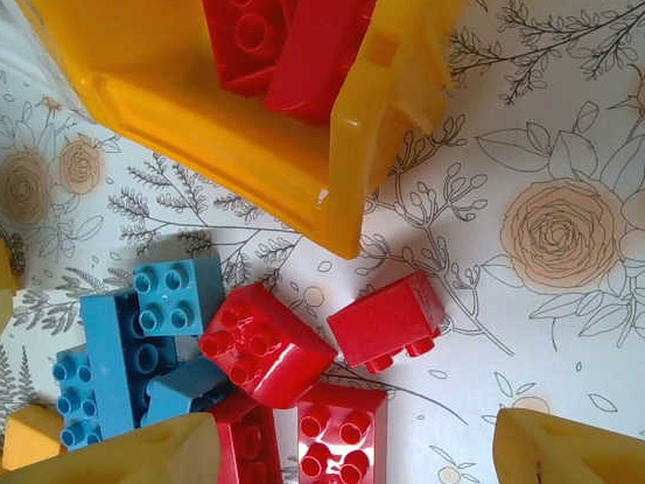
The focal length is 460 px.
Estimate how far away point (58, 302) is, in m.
0.239
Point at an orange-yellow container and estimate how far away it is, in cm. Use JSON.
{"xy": [128, 42], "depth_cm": 16.3}
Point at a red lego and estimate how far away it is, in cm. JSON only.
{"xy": [398, 317], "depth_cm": 14.8}
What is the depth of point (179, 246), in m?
0.210
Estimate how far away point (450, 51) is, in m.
0.164
